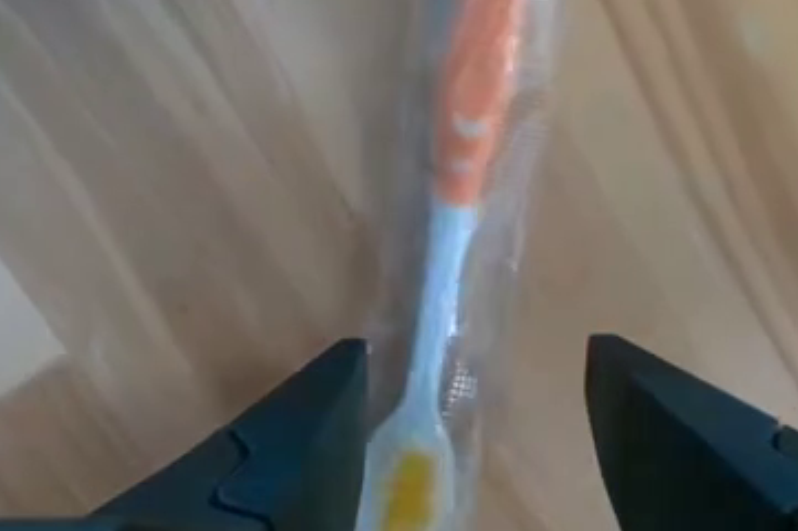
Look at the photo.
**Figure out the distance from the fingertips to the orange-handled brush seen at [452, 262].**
16 mm

